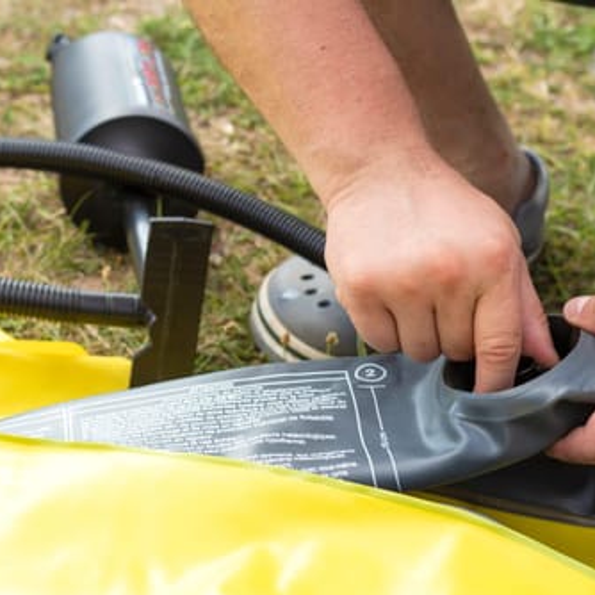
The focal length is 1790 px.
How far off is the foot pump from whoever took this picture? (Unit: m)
1.52
